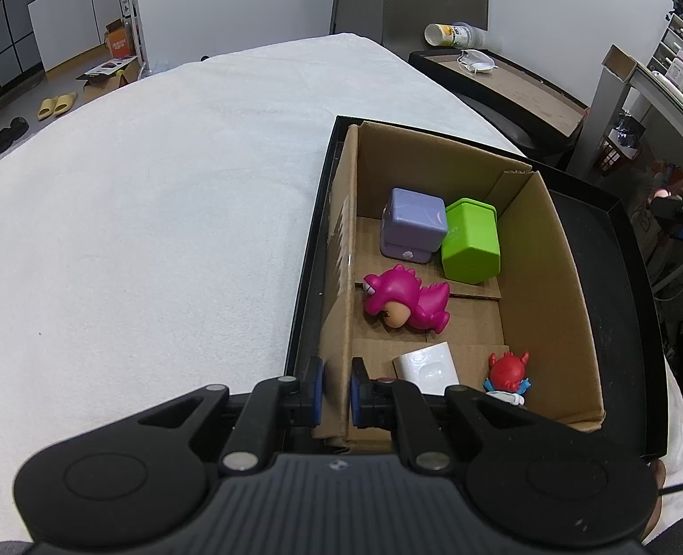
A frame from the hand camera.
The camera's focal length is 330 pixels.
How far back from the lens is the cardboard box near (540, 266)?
about 0.210 m

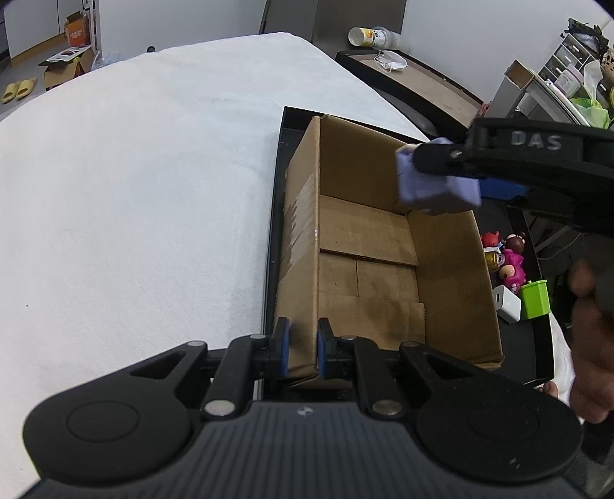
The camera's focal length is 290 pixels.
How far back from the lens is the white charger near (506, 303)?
about 0.299 m

